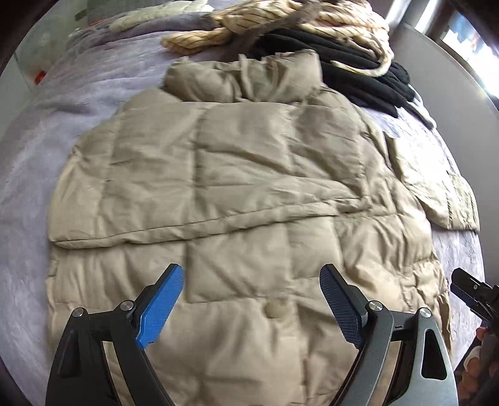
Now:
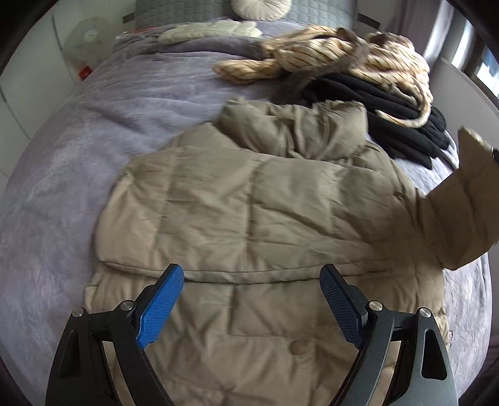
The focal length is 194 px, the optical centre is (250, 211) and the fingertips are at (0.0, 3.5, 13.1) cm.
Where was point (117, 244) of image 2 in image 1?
[63, 219]
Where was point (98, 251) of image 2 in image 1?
[48, 232]
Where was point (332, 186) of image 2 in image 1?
[287, 124]
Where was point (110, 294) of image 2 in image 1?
[66, 281]
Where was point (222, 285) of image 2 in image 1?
[172, 243]
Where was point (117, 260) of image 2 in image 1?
[65, 237]
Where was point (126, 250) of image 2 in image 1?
[71, 223]
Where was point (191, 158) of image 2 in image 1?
[134, 118]
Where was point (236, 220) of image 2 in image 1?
[181, 167]
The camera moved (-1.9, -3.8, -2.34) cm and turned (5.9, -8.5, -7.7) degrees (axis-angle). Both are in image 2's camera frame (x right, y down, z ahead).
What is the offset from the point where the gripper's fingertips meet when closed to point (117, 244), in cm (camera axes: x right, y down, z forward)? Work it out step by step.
Same point in image 1: (63, 219)
Lens distortion: too large to triangulate
Depth by eye ≈ 17.8 cm
Right of the camera ≈ -15.0 cm
Down from the camera ≈ 3.6 cm
From the fingertips = (right, down, depth) - fingertips = (-15.0, 3.6, 17.8) - (0.0, 3.5, 13.1) = (-15.0, 0.1, 4.7) cm
If I closed now, would that point be between the fingertips? no
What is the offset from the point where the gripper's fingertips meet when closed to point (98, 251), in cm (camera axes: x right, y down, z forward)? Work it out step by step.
Same point in image 1: (48, 232)
Lens distortion: too large to triangulate
Depth by eye ≈ 17.3 cm
Right of the camera ≈ -18.0 cm
Down from the camera ≈ 4.6 cm
From the fingertips = (right, down, depth) - fingertips = (-18.0, 4.6, 17.3) - (0.0, 3.5, 13.1) = (-18.0, 1.1, 4.2) cm
If I closed now, would that point be between the fingertips? no
